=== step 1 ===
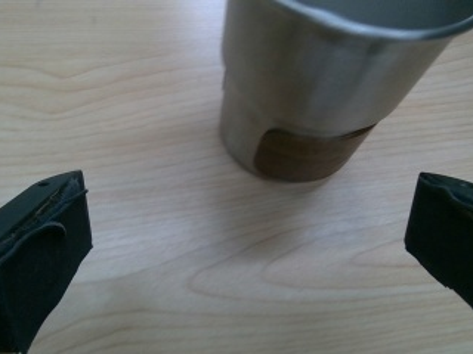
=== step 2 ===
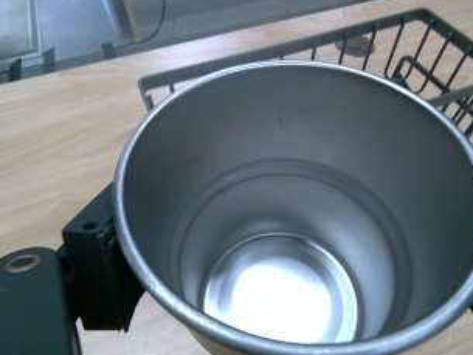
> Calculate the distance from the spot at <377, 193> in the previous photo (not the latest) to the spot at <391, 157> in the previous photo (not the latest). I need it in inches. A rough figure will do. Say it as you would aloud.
One inch
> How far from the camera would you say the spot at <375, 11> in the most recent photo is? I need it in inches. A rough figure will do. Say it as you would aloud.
Eighteen inches
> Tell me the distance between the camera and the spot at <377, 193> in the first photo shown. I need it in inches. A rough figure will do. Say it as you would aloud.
Six inches
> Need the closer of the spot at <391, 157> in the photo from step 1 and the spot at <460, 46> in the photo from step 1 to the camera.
The spot at <391, 157> in the photo from step 1
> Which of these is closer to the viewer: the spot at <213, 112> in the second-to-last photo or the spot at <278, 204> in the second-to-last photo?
The spot at <278, 204> in the second-to-last photo
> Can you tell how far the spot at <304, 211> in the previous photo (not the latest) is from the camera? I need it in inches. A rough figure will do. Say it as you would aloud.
Six inches
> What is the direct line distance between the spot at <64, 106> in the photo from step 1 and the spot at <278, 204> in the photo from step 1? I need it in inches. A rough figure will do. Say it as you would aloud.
Five inches
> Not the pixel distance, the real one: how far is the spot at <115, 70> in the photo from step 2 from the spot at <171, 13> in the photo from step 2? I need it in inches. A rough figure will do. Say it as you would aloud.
Fifty-nine inches
